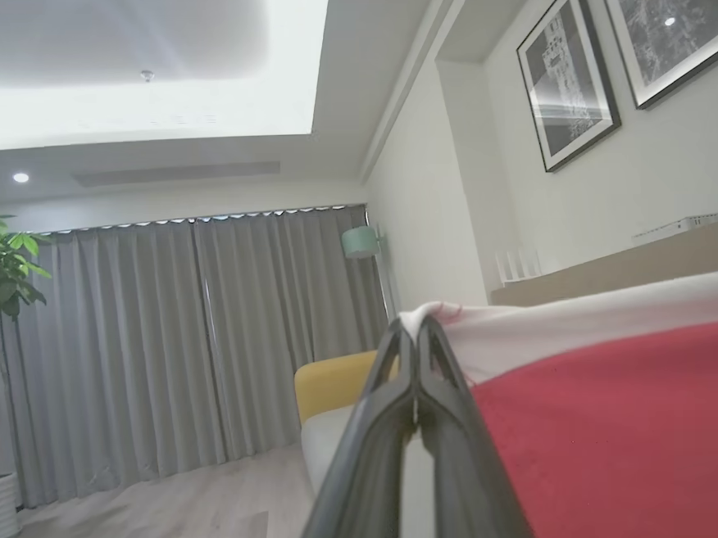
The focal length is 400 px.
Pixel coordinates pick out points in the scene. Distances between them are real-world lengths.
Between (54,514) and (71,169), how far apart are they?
2.387m

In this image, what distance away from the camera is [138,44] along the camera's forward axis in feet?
7.303

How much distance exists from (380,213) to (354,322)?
102.9cm

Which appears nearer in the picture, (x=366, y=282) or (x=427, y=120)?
(x=427, y=120)

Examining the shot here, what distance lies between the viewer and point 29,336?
3.275 metres

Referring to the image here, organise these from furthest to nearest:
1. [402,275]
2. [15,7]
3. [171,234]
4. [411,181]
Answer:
[171,234] → [402,275] → [411,181] → [15,7]

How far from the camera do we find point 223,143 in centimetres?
315.1

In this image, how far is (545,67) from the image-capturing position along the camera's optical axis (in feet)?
5.779

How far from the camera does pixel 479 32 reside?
2.027 metres

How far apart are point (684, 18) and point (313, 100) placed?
6.914 feet

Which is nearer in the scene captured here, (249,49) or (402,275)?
(249,49)

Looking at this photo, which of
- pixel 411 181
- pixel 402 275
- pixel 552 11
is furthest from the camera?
pixel 402 275

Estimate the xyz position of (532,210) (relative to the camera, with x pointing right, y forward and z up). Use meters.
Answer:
(0.868, 1.940, 0.294)

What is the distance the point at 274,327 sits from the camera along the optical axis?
11.839 ft

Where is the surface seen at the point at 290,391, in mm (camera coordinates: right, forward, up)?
(-584, 3510, -1063)

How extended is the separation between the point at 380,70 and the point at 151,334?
267.1cm

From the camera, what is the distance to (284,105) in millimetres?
2795

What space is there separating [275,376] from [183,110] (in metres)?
2.112

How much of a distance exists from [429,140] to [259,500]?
225.8 cm

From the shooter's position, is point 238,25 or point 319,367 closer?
point 238,25

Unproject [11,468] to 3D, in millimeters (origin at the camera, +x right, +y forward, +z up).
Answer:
(-2521, 3021, -1455)

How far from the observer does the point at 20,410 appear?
314.1cm

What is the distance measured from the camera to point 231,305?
11.763 feet
